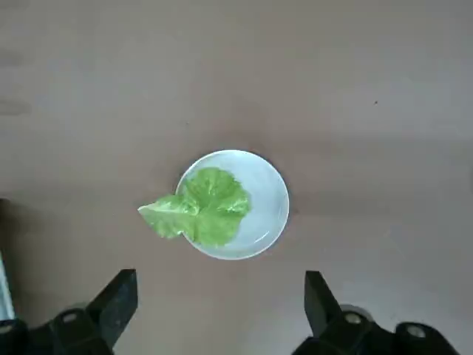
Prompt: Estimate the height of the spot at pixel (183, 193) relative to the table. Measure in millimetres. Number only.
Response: 16

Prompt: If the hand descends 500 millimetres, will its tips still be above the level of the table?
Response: no

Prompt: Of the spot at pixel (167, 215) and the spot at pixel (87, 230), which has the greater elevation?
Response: spot at pixel (167, 215)

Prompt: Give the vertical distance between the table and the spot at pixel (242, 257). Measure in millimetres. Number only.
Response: 19

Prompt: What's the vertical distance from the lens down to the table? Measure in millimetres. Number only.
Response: 462

